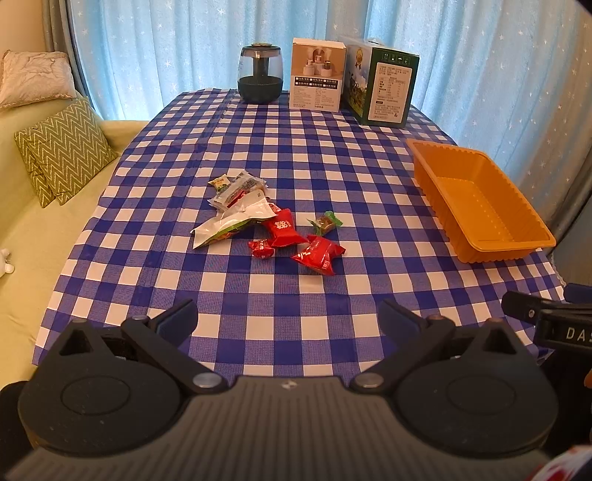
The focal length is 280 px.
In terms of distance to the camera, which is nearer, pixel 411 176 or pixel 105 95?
pixel 411 176

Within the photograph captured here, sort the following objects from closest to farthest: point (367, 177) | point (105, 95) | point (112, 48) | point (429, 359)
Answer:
point (429, 359) < point (367, 177) < point (112, 48) < point (105, 95)

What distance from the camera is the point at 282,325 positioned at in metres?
0.28

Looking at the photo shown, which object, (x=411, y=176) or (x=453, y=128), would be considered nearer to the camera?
(x=411, y=176)

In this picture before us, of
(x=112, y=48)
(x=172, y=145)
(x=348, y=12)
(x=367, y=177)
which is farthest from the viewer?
(x=112, y=48)

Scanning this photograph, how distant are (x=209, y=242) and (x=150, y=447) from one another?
0.32m

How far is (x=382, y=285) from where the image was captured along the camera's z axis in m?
0.32

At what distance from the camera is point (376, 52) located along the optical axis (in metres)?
0.50

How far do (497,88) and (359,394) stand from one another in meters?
1.12

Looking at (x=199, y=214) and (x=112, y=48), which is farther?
(x=112, y=48)

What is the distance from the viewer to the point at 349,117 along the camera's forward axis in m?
0.67

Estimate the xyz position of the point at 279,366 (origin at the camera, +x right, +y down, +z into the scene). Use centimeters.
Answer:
(-0.9, 12.8, 24.7)

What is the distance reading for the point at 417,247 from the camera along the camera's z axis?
1.188 feet

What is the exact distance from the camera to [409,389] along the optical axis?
53 millimetres

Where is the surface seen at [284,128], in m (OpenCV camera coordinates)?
(-0.008, -0.233, 0.583)

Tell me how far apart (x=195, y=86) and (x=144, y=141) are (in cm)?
63.9

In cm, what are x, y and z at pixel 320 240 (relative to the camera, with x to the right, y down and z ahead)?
(3.7, 0.8, 32.3)

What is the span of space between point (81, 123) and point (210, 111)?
31.09 inches

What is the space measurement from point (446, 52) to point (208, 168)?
917 mm

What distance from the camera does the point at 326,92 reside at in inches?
25.52

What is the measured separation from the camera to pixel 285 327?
0.28m

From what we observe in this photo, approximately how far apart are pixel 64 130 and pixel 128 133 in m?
0.32

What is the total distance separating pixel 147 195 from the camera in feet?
1.35
